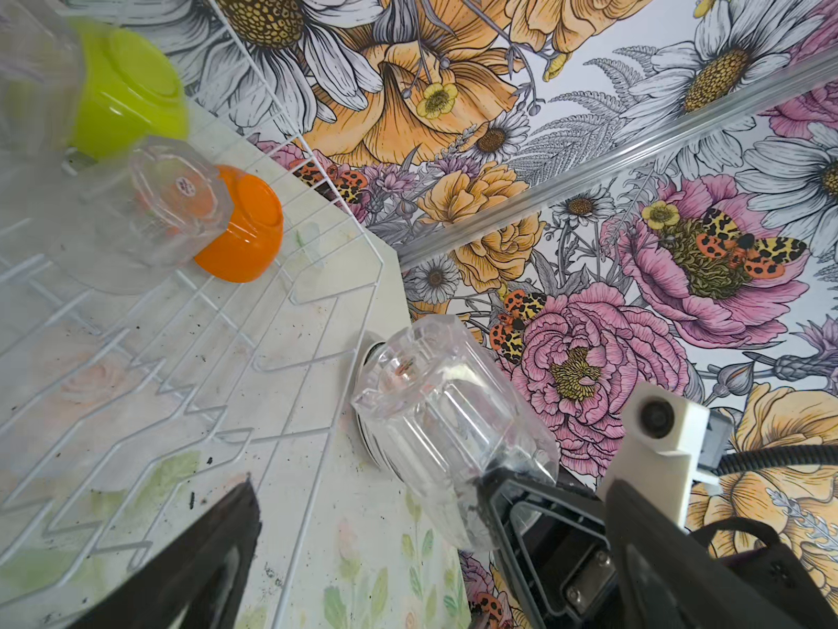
How far must the jaws travel forward to reach the level of the orange bowl seen at (238, 256)? A rough figure will do.
Around 261 mm
Report fingertip-to-lime-green bowl seen at (133, 106) range. A rough figure will do.
Around 344 mm
Sideways move to line up with the orange bowl seen at (238, 256), please. A rough figure will do.
182 mm left
